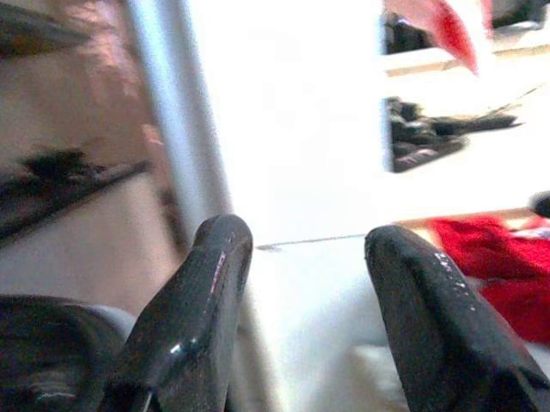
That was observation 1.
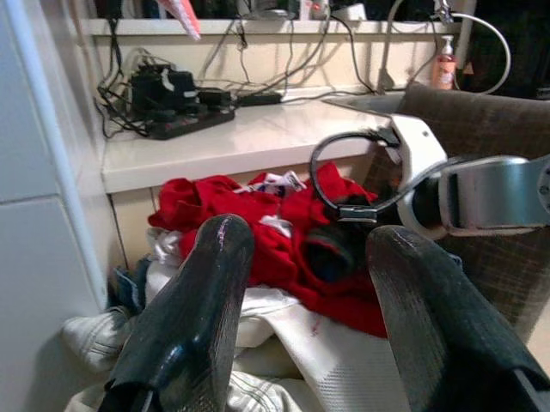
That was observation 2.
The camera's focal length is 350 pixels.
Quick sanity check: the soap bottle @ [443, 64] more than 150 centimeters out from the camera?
no
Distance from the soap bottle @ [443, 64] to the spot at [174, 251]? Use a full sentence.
The spot at [174, 251] and the soap bottle @ [443, 64] are 105.7 centimeters apart.
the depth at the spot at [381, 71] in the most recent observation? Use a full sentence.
The spot at [381, 71] in the most recent observation lies at roughly 117.4 centimeters from the camera.
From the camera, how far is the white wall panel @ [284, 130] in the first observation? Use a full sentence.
In camera coordinates, the white wall panel @ [284, 130] in the first observation has a depth of 29.7 centimeters.
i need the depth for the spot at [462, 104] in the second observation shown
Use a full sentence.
The spot at [462, 104] in the second observation shown appears at a camera distance of 54.4 centimeters.
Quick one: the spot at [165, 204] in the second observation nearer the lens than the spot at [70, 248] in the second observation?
no
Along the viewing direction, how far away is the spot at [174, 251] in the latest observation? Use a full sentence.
The camera's distance to the spot at [174, 251] in the latest observation comes out to 32.3 centimeters.
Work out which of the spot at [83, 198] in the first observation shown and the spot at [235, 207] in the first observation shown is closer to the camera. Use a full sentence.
In the comparison between the spot at [83, 198] in the first observation shown and the spot at [235, 207] in the first observation shown, the closer to the camera is the spot at [235, 207] in the first observation shown.
